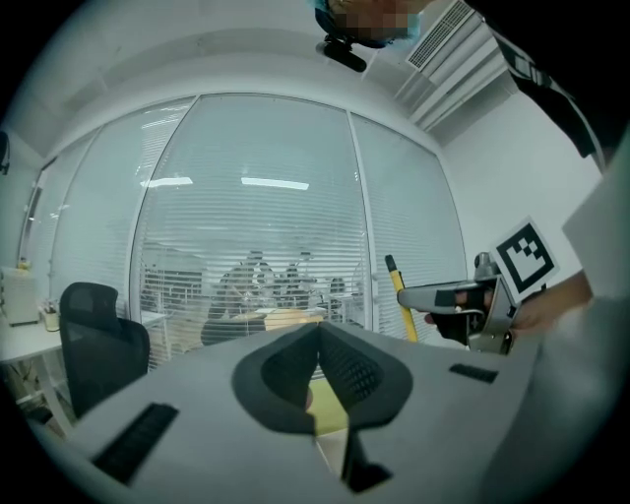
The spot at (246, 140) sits 59.4 cm from the camera.
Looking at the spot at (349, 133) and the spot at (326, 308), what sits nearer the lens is the spot at (326, 308).
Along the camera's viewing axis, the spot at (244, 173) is 56.8 cm out.
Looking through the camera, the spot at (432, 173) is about 97.5 cm away.
